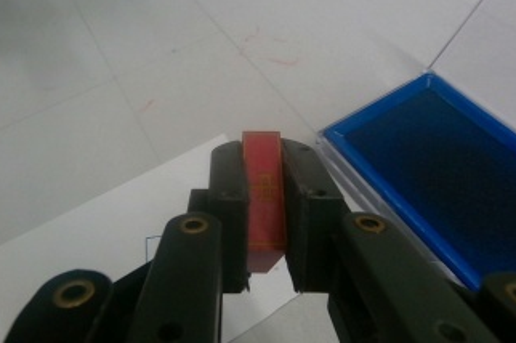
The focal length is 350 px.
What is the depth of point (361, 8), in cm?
27.7
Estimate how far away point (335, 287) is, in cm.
7.6
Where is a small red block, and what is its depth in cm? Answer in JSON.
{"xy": [262, 194], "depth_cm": 9.5}
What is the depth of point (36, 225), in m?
0.200
